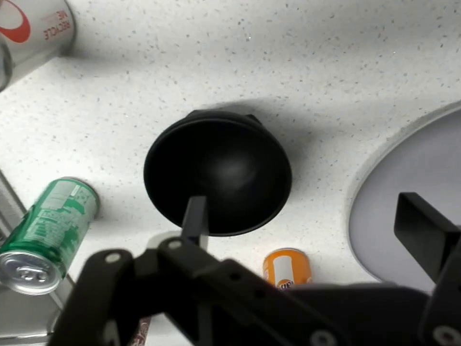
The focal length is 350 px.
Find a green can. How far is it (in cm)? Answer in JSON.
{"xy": [33, 260], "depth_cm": 28.7}
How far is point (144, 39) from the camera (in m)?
0.29
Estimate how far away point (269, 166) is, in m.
0.31
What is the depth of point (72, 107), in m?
0.32
